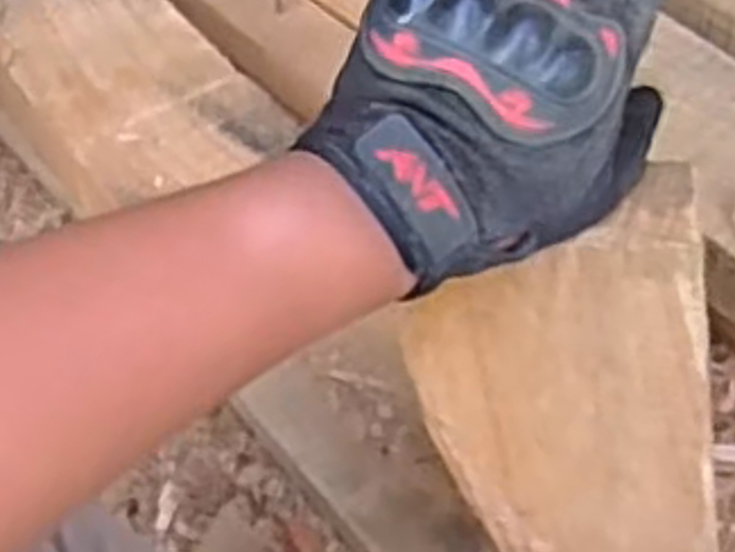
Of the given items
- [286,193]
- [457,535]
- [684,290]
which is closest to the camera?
[286,193]

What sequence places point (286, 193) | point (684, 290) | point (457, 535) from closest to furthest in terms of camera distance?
point (286, 193), point (684, 290), point (457, 535)

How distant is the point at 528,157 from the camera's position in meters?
0.442

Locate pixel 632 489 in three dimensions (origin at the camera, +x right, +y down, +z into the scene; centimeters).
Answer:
(10.8, 8.6, 54.4)

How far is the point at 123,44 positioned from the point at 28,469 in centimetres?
52.7

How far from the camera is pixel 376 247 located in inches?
16.70

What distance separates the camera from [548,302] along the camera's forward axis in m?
0.500

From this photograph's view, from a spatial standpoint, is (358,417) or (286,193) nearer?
(286,193)

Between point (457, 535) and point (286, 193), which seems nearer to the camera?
point (286, 193)

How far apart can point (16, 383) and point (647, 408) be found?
260 mm

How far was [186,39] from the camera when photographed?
847mm

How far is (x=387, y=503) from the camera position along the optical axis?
0.684m

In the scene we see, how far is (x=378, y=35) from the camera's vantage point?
1.493 ft

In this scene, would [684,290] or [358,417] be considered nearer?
[684,290]

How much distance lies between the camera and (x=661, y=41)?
0.798 m

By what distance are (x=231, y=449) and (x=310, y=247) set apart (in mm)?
346

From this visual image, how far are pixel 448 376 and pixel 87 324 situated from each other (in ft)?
0.665

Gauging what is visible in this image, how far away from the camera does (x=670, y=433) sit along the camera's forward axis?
0.522m

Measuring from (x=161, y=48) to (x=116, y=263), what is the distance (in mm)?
488

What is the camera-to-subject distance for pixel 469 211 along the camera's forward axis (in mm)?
439

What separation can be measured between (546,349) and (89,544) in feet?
0.619

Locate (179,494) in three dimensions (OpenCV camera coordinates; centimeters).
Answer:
(-10.0, 11.5, 72.6)

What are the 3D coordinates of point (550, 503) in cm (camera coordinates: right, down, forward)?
(7.7, 9.4, 56.1)
